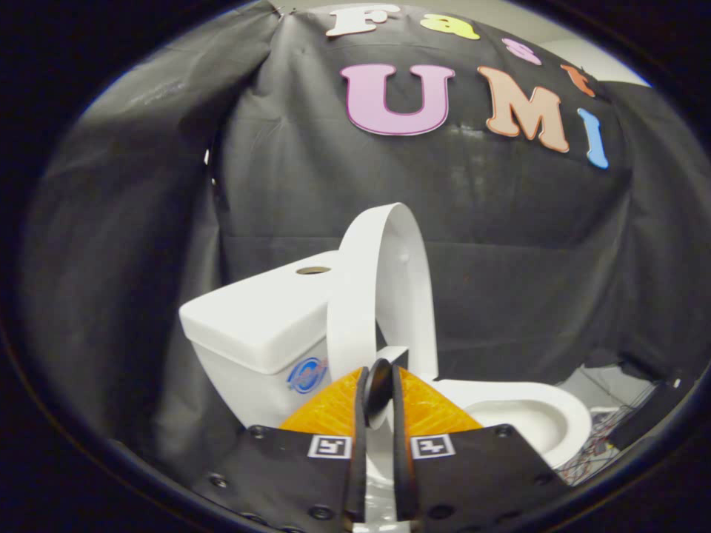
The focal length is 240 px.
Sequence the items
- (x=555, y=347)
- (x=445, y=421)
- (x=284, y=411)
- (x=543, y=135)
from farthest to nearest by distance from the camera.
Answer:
(x=555, y=347)
(x=543, y=135)
(x=284, y=411)
(x=445, y=421)

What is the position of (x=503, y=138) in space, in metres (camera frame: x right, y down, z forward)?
(0.392, -0.418, 0.489)

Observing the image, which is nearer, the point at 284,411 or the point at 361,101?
the point at 284,411

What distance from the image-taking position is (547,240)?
57.8 centimetres

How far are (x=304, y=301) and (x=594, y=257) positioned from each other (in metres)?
1.012

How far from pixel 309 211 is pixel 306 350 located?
1.590ft

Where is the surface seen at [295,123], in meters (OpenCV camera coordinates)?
(-0.178, -0.448, 0.541)

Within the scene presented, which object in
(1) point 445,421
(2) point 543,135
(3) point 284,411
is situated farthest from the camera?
(2) point 543,135

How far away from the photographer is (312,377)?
7.57 inches

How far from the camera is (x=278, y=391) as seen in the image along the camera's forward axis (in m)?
0.159

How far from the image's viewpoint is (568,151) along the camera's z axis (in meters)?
0.462

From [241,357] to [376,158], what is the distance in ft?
1.910

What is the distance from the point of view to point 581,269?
59.4 cm

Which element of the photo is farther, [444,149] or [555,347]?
[555,347]

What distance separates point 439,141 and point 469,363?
77.8 cm

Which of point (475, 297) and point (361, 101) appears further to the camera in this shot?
point (475, 297)

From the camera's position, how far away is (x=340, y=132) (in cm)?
54.8

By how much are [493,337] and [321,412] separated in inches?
29.48

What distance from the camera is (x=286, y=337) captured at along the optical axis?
161 millimetres

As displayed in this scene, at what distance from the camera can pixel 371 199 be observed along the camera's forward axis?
591 mm

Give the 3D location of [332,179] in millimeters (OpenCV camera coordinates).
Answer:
(-62, -253, 581)

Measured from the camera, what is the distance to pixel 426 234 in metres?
0.606

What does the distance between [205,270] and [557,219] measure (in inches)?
38.91
